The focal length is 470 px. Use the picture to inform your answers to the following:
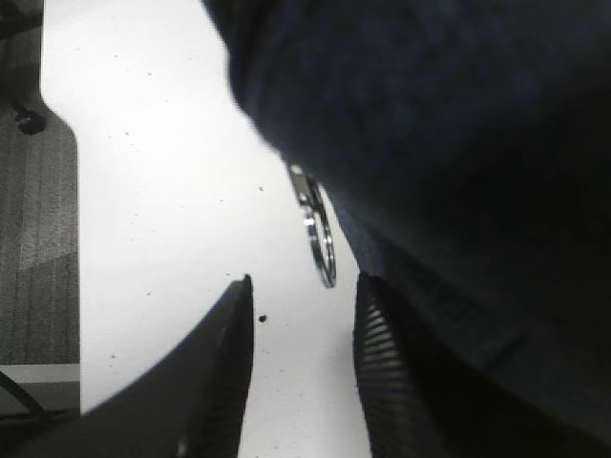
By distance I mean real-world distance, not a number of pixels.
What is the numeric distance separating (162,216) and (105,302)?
47 millimetres

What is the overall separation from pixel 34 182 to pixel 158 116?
4.719ft

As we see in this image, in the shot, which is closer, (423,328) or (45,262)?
(423,328)

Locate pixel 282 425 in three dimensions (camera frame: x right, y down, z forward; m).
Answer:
(-0.009, 0.076, 0.168)

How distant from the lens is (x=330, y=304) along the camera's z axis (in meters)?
0.186

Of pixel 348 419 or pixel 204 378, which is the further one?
pixel 348 419

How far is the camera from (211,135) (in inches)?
9.84

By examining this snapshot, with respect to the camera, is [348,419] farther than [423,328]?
Yes

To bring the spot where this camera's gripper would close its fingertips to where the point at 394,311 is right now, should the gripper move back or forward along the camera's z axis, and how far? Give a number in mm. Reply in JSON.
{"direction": "back", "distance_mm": 23}

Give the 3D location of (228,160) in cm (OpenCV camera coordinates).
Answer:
(-4.0, -2.6, 23.8)

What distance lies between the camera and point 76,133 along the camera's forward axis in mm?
276

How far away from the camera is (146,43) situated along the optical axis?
1.002 ft

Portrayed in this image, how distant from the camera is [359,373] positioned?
114 millimetres

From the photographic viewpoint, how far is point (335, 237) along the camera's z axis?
0.201 meters

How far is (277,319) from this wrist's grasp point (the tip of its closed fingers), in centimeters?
7.1

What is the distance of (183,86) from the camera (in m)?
0.275

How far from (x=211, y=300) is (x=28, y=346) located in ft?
3.959

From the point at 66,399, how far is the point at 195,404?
698 mm

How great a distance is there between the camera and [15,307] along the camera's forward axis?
4.093 feet

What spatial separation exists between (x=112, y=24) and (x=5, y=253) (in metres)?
1.291

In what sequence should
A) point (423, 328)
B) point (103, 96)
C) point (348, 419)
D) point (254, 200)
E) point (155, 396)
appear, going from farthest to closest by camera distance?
point (103, 96) → point (254, 200) → point (348, 419) → point (423, 328) → point (155, 396)

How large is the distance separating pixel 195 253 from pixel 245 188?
39mm

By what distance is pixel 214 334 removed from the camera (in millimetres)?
89

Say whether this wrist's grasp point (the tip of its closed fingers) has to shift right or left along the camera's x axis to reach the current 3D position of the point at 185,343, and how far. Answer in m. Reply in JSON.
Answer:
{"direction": "left", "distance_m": 0.021}

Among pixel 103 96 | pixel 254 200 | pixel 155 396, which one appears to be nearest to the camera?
pixel 155 396

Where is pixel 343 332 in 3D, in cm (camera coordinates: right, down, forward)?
(1.4, 4.6, 17.9)

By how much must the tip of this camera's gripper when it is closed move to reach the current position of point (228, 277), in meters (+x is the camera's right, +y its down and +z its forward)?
(-0.033, 0.003, 0.083)
